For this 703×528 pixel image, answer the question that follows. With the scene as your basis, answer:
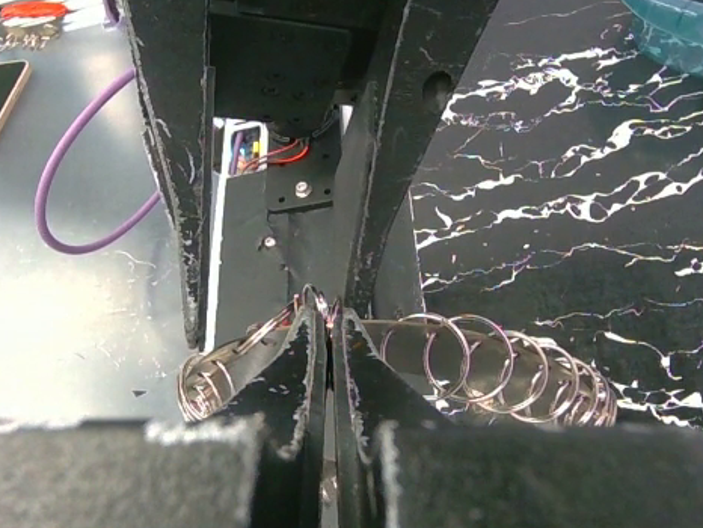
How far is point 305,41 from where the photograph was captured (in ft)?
0.528

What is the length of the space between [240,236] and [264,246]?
0.027 m

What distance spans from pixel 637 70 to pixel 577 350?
26.7 centimetres

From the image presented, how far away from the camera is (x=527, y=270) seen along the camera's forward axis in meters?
0.432

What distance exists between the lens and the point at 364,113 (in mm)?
167

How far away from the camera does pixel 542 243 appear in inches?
17.38

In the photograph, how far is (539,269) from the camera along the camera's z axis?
1.414 ft

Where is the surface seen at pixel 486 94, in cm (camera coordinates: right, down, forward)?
(12.1, -15.2, 52.6)

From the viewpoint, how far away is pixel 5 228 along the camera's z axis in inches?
22.43

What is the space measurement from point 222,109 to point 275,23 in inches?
1.71

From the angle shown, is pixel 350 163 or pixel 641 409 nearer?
pixel 350 163

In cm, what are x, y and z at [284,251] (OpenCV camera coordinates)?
(-5.5, -1.1, 48.2)

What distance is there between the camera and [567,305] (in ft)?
1.354

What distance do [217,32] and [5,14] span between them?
823mm

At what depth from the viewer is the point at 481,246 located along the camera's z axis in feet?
1.478

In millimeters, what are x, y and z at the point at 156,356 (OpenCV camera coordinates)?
(-152, 72, 459)

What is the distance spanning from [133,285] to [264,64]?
0.376 metres

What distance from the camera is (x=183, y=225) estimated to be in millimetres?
149

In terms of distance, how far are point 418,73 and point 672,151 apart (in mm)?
395

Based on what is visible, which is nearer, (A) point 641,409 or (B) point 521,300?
(A) point 641,409

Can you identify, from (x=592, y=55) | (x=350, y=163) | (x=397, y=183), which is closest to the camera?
(x=397, y=183)

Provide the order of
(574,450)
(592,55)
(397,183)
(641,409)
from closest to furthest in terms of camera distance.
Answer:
(574,450), (397,183), (641,409), (592,55)

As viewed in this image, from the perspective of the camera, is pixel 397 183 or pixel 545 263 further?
pixel 545 263
